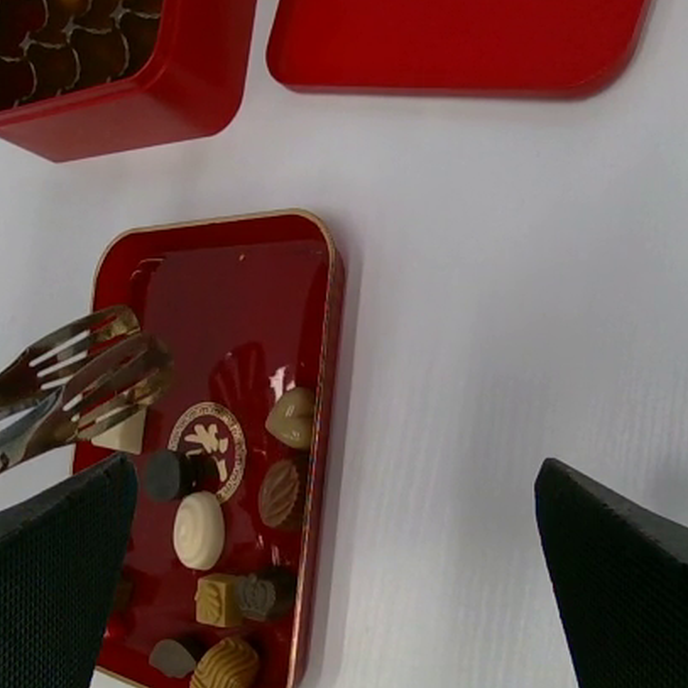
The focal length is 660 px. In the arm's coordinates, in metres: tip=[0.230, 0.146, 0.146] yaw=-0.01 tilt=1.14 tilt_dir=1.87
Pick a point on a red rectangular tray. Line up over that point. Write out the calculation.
Red rectangular tray: at (183, 97)
Where the gripper would land: (522, 488)
Offset right in the picture ≈ -0.157 m
Offset up in the picture ≈ 0.199 m
Picture right, in the arm's axes = (cos(yaw), sin(yaw)) = (cos(-0.01), sin(-0.01)) = (1.000, -0.010)
Picture up, in the arm's axes = (-sin(yaw), cos(yaw)) = (0.010, 1.000)
Move = offset right × picture right + offset up × picture up = -0.157 × (1.000, -0.010) + 0.199 × (0.010, 1.000) = (-0.155, 0.201) m
Goal = tip + move = (0.230, 0.146) + (-0.155, 0.201) = (0.075, 0.347) m
Distance to move = √((-0.155)² + 0.201²) = 0.254 m
Lined up before the move (within 0.02 m)? 0.254 ≥ 0.02, so no
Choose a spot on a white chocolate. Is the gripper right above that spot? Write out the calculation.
White chocolate: at (198, 521)
Where the gripper would land: (522, 488)
Offset right in the picture ≈ -0.160 m
Offset up in the picture ≈ -0.017 m
Picture right, in the arm's axes = (cos(yaw), sin(yaw)) = (cos(-0.01), sin(-0.01)) = (1.000, -0.010)
Picture up, in the arm's axes = (-sin(yaw), cos(yaw)) = (0.010, 1.000)
Move = offset right × picture right + offset up × picture up = -0.160 × (1.000, -0.010) + (-0.017) × (0.010, 1.000) = (-0.160, -0.015) m
Goal = tip + move = (0.230, 0.146) + (-0.160, -0.015) = (0.070, 0.131) m
Distance to move = √((-0.160)² + (-0.015)²) = 0.161 m
Lined up (within 0.02 m)? 0.161 ≥ 0.02, so no
